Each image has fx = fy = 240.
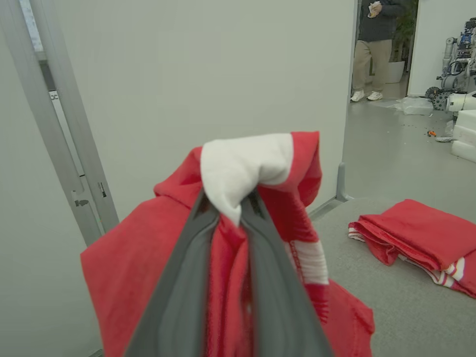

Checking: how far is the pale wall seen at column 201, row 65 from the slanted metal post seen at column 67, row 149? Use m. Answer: Taking depth into account, the pale wall seen at column 201, row 65 and the slanted metal post seen at column 67, row 149 are 0.344 metres apart.
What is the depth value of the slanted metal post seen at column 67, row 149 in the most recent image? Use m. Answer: The slanted metal post seen at column 67, row 149 in the most recent image has a depth from the camera of 0.432 metres.
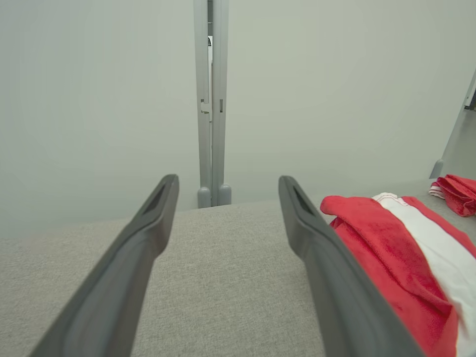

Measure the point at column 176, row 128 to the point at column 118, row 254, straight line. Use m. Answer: Straight-line distance, the point at column 176, row 128 to the point at column 118, row 254: 0.597 metres.
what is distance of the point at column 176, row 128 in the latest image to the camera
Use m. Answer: The point at column 176, row 128 in the latest image appears at a camera distance of 0.628 metres.
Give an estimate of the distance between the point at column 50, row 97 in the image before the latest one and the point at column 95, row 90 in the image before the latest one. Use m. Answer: The point at column 95, row 90 in the image before the latest one lies at a distance from the point at column 50, row 97 in the image before the latest one of about 0.078 metres.
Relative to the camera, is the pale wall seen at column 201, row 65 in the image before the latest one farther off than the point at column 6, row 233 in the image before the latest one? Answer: Yes
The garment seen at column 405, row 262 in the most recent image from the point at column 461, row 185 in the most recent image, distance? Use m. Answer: A string stretched from the garment seen at column 405, row 262 in the most recent image to the point at column 461, row 185 in the most recent image would measure 0.354 metres.
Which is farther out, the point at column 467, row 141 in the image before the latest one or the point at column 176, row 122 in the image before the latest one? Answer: Between the point at column 467, row 141 in the image before the latest one and the point at column 176, row 122 in the image before the latest one, the greater distance from the camera belongs to the point at column 467, row 141 in the image before the latest one.
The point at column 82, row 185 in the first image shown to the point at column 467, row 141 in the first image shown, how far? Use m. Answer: As the crow flies, the point at column 82, row 185 in the first image shown to the point at column 467, row 141 in the first image shown is 2.234 metres.
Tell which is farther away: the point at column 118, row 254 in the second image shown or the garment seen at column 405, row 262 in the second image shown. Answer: Comparing the point at column 118, row 254 in the second image shown with the garment seen at column 405, row 262 in the second image shown, the object at greater depth is the garment seen at column 405, row 262 in the second image shown.
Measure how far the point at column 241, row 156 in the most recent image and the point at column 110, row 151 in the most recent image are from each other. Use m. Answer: The distance separating the point at column 241, row 156 in the most recent image and the point at column 110, row 151 in the most recent image is roughly 0.362 metres.
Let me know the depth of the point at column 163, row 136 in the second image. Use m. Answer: Seen from the camera, the point at column 163, row 136 in the second image lies at a depth of 0.626 metres.
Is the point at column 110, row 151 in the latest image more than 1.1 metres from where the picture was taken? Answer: No
